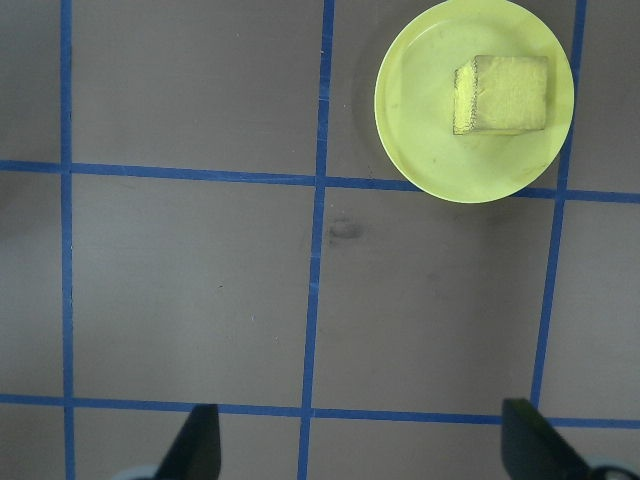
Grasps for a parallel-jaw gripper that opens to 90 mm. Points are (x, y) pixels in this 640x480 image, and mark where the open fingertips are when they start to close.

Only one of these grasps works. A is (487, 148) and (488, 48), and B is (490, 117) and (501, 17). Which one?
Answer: A

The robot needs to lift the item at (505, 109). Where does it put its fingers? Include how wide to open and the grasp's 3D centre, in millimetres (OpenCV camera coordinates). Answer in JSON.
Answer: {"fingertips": [[493, 148], [498, 48]], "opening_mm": 88, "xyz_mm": [155, -127, 416]}

